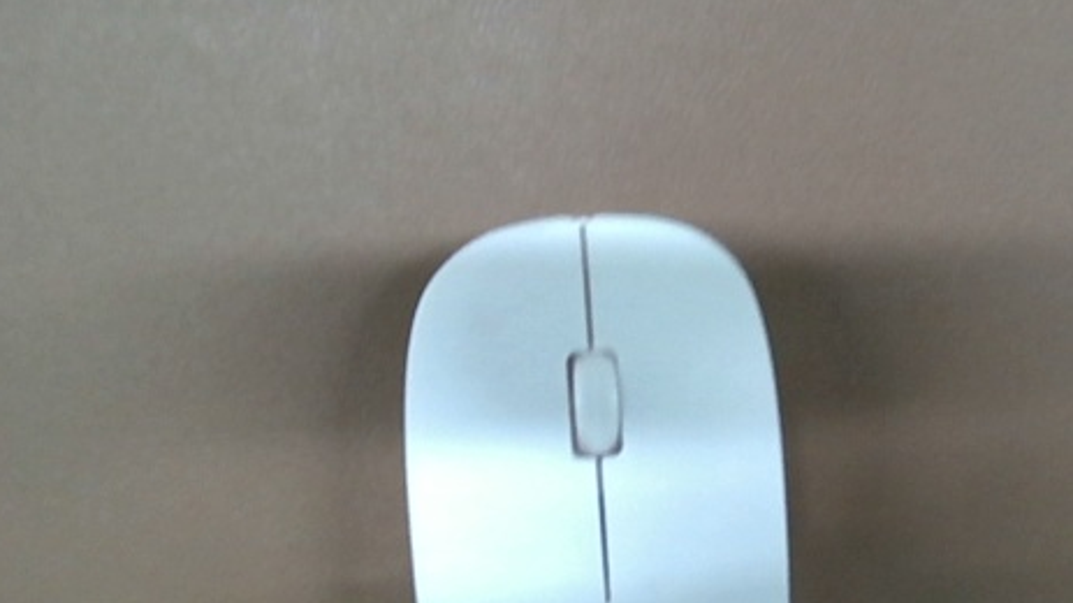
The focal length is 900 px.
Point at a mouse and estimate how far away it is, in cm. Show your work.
Pixel: (596, 444)
Edge pixels: (410, 544), (787, 520)
Span in pixels = sqrt((787 - 410)**2 + (544 - 520)**2) = 378 px
True span ~ 5.7 cm
Depth = focal length * true span / span in pixels = 900 * 5.7 / 378 = 13.6 cm
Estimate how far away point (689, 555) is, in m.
0.137
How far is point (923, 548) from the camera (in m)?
0.164
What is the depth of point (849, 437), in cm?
15.9
